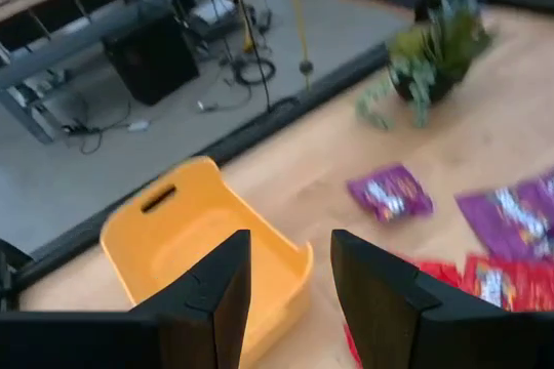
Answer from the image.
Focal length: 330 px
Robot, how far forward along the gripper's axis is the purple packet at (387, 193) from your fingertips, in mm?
226 mm
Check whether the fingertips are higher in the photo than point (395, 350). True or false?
true
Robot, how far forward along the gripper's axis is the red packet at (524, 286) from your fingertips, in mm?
120 mm
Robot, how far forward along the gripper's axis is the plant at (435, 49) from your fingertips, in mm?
311 mm
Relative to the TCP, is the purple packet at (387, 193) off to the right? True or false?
true
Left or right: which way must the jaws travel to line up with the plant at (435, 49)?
right
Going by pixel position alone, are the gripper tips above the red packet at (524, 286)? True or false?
true
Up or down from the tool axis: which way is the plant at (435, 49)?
up
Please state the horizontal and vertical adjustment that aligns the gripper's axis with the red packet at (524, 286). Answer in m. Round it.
0.20 m right; 0.11 m down
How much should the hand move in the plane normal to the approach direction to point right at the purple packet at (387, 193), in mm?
122 mm right; 67 mm down
